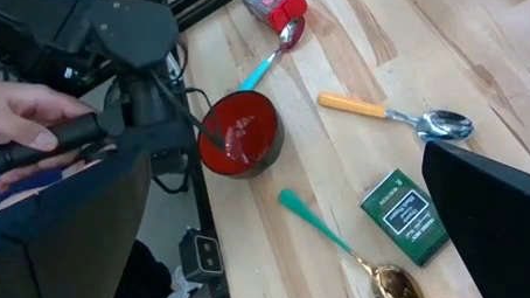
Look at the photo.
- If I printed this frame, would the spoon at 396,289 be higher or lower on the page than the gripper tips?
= lower
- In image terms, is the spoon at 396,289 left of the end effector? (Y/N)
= N
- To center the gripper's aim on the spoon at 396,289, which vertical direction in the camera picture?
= down
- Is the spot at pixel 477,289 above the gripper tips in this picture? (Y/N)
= N
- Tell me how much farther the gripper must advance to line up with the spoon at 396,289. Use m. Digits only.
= 0.178
